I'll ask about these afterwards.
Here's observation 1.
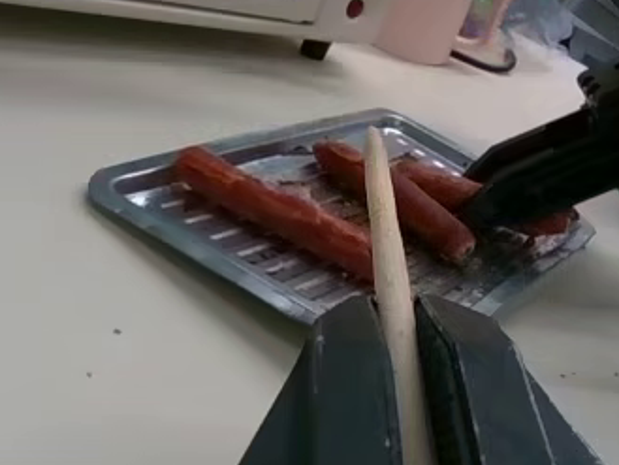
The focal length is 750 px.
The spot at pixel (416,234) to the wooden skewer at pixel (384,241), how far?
19.7 cm.
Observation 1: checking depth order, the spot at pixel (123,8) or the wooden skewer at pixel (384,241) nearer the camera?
The wooden skewer at pixel (384,241).
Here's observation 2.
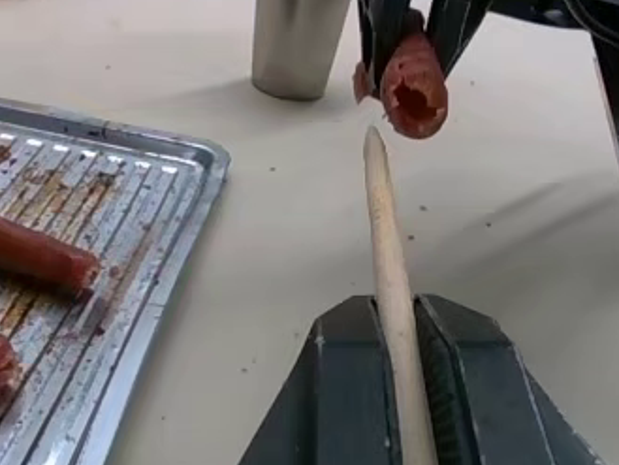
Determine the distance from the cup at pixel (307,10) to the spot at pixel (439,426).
39.9 cm.
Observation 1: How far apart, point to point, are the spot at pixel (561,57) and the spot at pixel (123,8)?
58.9 cm.
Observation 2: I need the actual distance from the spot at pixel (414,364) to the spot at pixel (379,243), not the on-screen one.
4.2 cm.
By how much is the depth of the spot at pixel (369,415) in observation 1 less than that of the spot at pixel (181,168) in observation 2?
29.7 cm.
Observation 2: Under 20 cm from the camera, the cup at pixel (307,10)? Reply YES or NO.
NO.
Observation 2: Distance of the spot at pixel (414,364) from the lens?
8.5 cm.
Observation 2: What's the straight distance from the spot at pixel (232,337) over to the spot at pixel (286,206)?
10.2 cm.
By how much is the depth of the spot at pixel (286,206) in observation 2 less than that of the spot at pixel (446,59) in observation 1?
28.5 cm.
